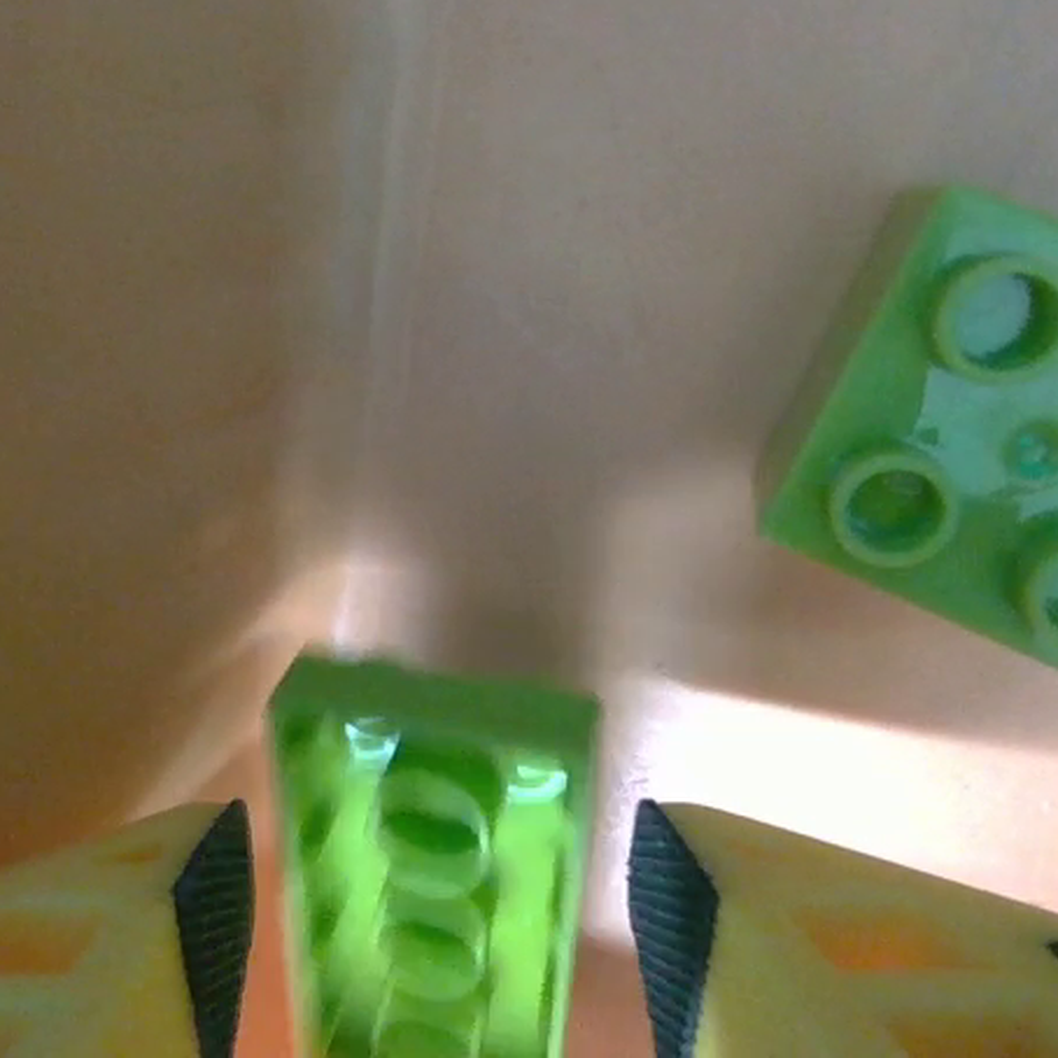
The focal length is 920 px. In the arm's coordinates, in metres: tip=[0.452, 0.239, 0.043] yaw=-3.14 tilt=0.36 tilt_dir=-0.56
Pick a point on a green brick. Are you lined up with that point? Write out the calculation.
Green brick: at (970, 450)
Where the gripper would land: (441, 846)
Offset right in the picture ≈ 0.044 m
Offset up in the picture ≈ 0.043 m
Picture right, in the arm's axes = (cos(yaw), sin(yaw)) = (cos(-3.14), sin(-3.14)) = (-1.000, -0.002)
Picture up, in the arm's axes = (-sin(yaw), cos(yaw)) = (0.002, -1.000)
Move = offset right · picture right + offset up · picture up = 0.044 · (-1.000, -0.002) + 0.043 · (0.002, -1.000) = (-0.044, -0.043) m
Target = tip + move = (0.452, 0.239) + (-0.044, -0.043) = (0.408, 0.196) m
Length of the move = √((-0.044)² + (-0.043)²) = 0.062 m
Lined up (within 0.02 m)? 0.062 ≥ 0.02, so no
